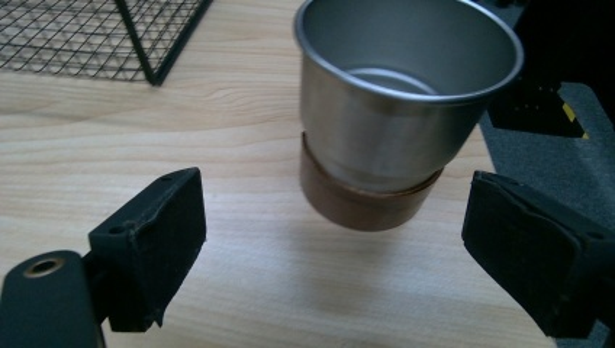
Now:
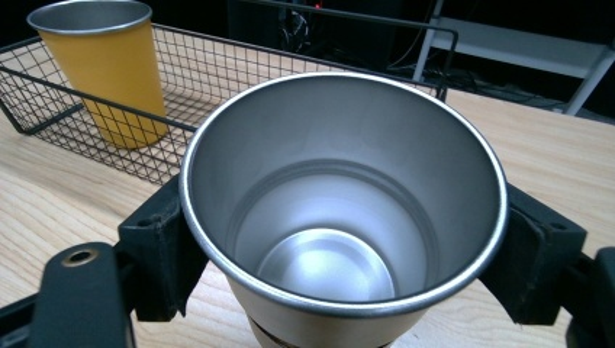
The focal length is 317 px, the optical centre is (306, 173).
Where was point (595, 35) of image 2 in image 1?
out of view
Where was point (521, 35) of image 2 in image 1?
out of view
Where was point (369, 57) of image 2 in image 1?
out of view
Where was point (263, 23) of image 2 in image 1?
out of view
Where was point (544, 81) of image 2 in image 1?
out of view
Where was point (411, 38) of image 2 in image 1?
out of view
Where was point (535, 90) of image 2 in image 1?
out of view
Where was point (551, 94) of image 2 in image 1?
out of view
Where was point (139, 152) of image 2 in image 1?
out of view
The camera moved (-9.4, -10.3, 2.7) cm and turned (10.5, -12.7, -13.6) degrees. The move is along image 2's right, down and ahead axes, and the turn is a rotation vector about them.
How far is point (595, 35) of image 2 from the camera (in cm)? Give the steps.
Match in image 1: out of view, so can't triangulate
Depth ~ 149.4 cm
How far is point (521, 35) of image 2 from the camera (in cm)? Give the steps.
Match in image 1: out of view, so can't triangulate
Depth ~ 141.8 cm
